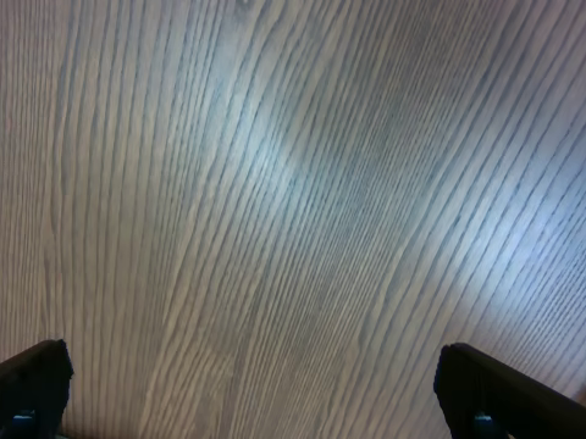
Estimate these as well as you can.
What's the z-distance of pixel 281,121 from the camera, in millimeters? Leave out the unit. 283
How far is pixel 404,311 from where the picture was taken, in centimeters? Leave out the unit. 33.2
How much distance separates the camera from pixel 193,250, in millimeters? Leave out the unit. 323
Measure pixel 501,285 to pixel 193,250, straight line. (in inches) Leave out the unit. 9.5
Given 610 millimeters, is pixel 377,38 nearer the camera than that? Yes.
